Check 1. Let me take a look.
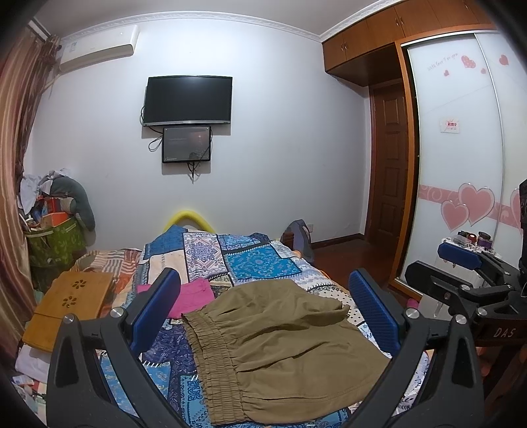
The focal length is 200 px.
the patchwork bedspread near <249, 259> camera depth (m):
0.84
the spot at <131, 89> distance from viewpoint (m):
1.20
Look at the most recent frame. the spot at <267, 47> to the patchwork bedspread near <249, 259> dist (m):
1.98
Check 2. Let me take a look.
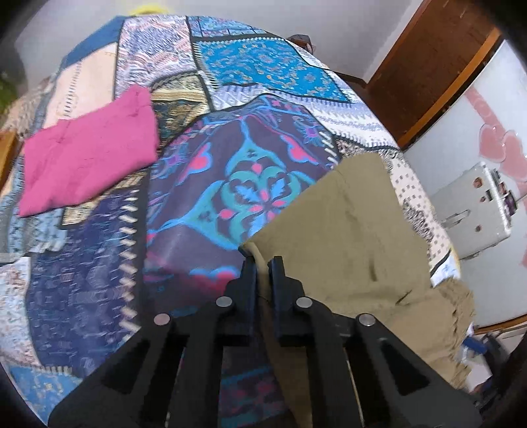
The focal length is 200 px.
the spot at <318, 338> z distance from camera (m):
0.06
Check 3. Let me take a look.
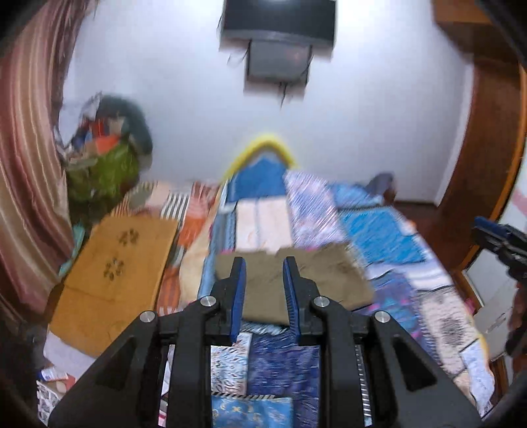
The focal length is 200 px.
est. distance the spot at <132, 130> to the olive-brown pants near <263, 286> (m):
1.34
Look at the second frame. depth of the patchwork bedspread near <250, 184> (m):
0.15
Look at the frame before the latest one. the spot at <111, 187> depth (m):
0.19
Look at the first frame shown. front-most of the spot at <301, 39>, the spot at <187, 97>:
spot at <187, 97>
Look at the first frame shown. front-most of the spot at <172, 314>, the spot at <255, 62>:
spot at <172, 314>
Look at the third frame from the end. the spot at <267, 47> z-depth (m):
1.54
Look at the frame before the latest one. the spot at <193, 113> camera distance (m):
0.20
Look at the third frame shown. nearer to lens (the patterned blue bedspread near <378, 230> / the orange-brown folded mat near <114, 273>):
orange-brown folded mat
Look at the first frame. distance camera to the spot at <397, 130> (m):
1.77
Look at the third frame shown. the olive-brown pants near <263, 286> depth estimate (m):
0.42
